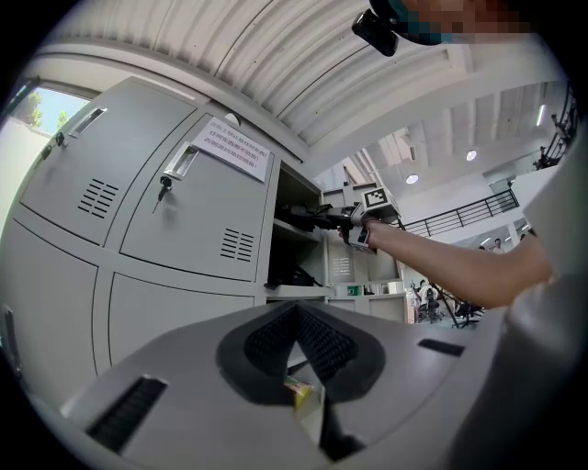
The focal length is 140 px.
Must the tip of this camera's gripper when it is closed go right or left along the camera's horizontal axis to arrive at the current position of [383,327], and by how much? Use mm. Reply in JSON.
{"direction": "right", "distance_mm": 42}

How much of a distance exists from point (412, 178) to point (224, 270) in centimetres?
682.1

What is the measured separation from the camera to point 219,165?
29.1 cm

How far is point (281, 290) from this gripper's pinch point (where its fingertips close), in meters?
0.240

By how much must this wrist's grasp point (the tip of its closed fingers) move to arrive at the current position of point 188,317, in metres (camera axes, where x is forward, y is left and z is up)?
(0.069, 0.189, -0.086)

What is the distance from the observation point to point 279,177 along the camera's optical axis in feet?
1.770

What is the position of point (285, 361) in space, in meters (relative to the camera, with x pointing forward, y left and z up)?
(0.085, 0.008, -0.099)

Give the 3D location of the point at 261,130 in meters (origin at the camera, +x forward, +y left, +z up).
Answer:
(1.104, 0.325, 0.978)

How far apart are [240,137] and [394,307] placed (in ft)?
2.262

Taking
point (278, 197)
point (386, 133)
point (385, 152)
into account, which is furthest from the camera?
point (385, 152)

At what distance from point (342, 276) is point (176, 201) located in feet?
1.677

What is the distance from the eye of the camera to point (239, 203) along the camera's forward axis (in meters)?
0.310

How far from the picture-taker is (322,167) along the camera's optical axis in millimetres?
1444

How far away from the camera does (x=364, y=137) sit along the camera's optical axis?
1056mm

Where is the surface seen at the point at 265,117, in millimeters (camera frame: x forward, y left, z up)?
(1039, 278, 1090)

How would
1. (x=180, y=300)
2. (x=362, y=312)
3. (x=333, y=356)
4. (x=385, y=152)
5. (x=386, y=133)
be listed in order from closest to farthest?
(x=333, y=356), (x=180, y=300), (x=362, y=312), (x=386, y=133), (x=385, y=152)

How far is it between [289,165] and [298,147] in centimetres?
102.4

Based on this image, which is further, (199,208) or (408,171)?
(408,171)

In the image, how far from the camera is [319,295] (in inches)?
16.71

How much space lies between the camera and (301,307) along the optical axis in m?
0.099

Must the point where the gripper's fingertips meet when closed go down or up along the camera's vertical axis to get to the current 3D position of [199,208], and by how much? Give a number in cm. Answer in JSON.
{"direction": "up", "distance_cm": 10.5}

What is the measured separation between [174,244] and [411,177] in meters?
6.816

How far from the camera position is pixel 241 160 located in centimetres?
33.8

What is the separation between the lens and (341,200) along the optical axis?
0.580 metres

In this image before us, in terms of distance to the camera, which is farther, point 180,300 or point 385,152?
point 385,152

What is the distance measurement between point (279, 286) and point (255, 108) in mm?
1451

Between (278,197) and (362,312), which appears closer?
(362,312)
